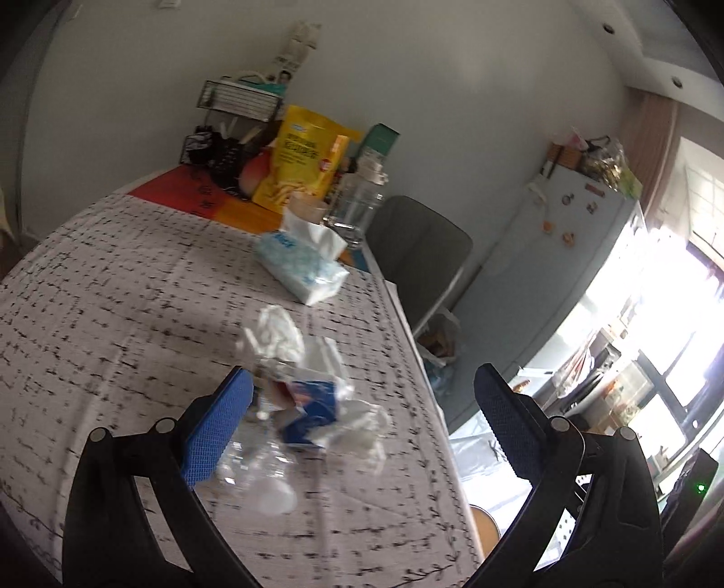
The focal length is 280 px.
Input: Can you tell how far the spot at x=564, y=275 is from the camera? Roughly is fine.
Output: 90 centimeters
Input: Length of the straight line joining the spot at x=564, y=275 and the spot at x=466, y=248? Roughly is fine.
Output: 48 centimeters
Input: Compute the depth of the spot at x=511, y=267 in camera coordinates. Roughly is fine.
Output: 116 centimeters
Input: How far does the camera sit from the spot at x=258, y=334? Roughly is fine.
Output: 28 centimeters
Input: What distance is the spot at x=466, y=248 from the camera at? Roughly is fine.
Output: 87 centimeters
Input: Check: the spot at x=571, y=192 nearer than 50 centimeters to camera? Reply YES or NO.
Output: NO
